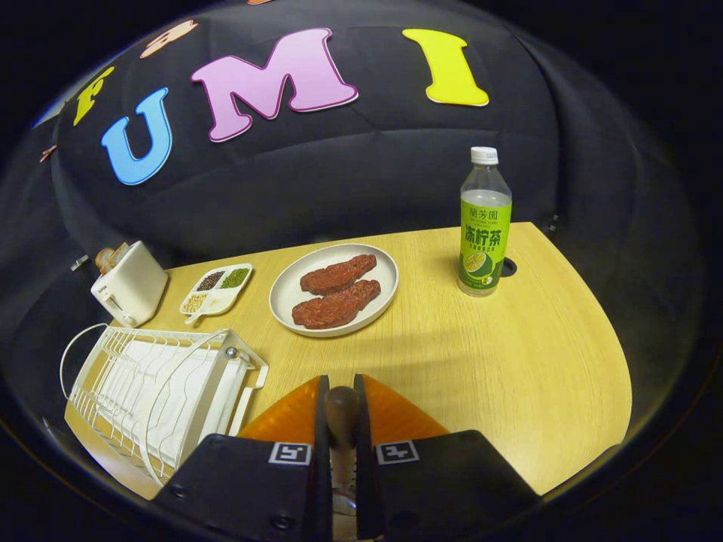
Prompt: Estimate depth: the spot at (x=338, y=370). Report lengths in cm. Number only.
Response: 25.7

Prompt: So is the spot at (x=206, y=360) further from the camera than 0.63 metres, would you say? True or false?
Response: False

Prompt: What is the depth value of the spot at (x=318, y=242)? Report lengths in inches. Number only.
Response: 23.5

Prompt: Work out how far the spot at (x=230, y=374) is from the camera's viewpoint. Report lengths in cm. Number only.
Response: 25.7

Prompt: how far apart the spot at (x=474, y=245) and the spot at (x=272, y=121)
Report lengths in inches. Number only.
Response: 18.9

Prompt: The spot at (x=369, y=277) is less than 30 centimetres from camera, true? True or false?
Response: False

